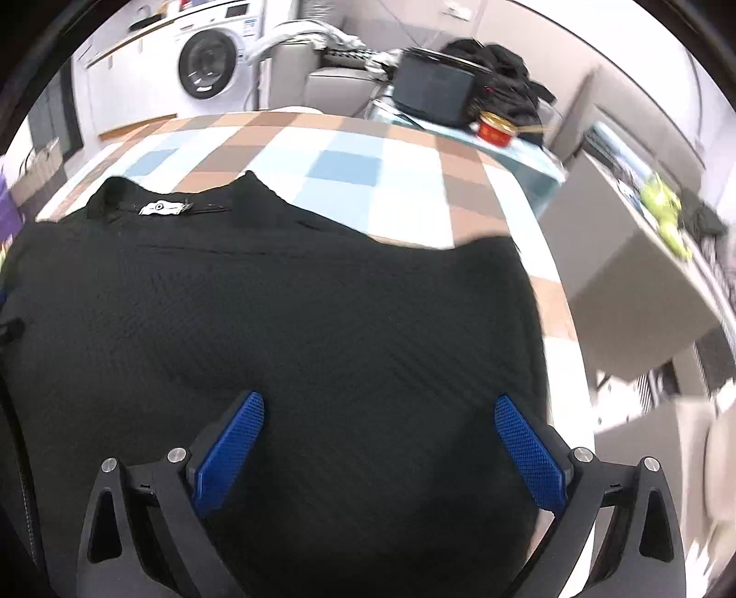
Operator: Estimate depth: the black box @ x=433, y=91. Tell me briefly.
Robot: Roughly 24.9 inches from the viewpoint.
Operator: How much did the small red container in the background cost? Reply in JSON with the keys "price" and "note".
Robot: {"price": null, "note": "The photo can't show what the container cost."}
Operator: I'm trying to tell which is farther from the camera, the point at x=173, y=337 or the red tub @ x=494, y=129. Tell me briefly.
Robot: The red tub @ x=494, y=129, by depth.
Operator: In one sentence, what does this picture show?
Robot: A gripper with two blue-padded fingers is above a black garment spread over a checkered surface, with a cluttered room behind it.
Operator: what's the real distance the black box @ x=433, y=91 to the red tub @ x=494, y=129
Tell me briefly.
Robot: Roughly 8.6 inches in a straight line.
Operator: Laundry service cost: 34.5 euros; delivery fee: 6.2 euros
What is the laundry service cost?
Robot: 34.5 euros
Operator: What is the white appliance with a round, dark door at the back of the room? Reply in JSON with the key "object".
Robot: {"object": "washing machine"}
